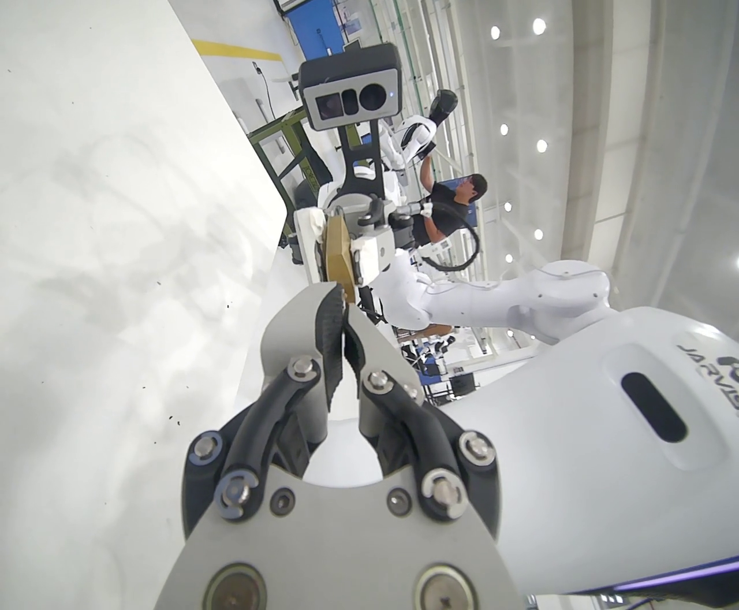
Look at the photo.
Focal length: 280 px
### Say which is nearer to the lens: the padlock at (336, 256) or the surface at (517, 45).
the padlock at (336, 256)

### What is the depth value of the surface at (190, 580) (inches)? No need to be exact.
2 inches

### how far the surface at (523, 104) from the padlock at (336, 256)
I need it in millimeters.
5956 millimeters

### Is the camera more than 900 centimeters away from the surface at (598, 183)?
no

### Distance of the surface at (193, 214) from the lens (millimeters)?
338 millimeters

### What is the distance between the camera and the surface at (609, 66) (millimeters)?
3027 millimeters

